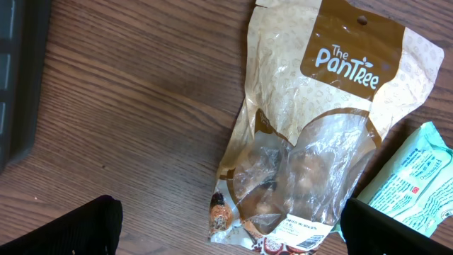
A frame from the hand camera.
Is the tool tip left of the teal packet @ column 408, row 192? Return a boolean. True
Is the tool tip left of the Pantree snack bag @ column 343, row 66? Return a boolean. True
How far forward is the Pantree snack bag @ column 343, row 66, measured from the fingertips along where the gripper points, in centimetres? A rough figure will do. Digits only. 9
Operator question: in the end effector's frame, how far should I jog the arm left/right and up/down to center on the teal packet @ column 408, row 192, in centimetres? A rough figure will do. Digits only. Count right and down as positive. 15, 6
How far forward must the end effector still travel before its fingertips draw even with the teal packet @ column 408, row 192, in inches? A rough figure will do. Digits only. 3
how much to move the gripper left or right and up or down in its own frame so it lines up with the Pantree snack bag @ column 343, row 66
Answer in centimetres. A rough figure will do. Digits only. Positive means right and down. 8, -4
